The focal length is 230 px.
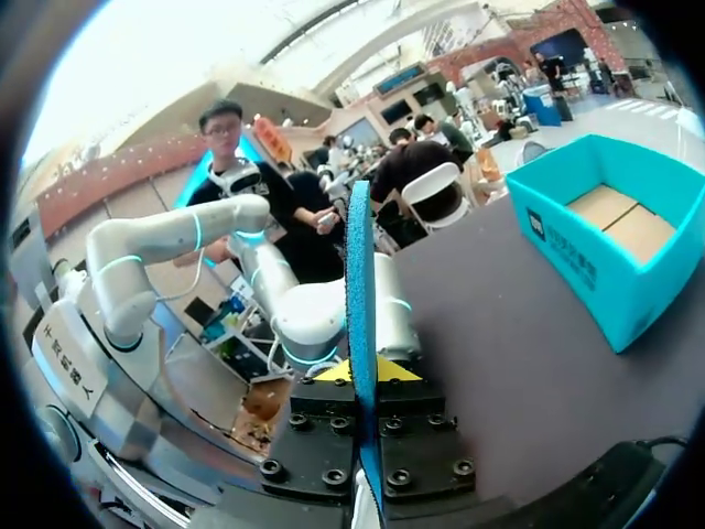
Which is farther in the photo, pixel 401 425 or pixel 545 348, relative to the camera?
pixel 545 348

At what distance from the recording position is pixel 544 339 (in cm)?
24.9

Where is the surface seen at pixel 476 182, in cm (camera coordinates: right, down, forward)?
(115.1, -94.9, 217.5)

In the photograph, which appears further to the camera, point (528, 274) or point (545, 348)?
point (528, 274)

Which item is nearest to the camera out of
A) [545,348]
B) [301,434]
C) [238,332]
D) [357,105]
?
[301,434]

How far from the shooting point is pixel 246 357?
6.182ft

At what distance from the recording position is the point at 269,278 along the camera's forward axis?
1.489 feet

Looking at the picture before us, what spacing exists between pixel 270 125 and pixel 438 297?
5.272 meters

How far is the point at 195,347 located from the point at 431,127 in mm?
3640

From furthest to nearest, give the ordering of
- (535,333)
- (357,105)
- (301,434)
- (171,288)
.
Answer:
(357,105), (171,288), (535,333), (301,434)

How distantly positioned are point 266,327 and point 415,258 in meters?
1.787

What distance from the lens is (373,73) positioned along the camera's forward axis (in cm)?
498.7

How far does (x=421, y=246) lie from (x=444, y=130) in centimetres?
214.1

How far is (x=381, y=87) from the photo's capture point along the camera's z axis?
520.5 cm

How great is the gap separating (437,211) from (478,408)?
4.970 feet

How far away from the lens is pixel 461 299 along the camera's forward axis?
1.411 ft

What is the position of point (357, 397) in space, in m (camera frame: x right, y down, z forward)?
(-0.004, 0.048, 0.079)

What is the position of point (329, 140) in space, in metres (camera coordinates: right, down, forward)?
(-0.670, -2.232, 3.493)

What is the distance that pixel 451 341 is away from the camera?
368mm

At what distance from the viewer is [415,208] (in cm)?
159.3

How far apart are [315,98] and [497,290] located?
24.944 feet

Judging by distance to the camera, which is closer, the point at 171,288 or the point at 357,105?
the point at 171,288

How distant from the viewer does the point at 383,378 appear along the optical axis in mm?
90
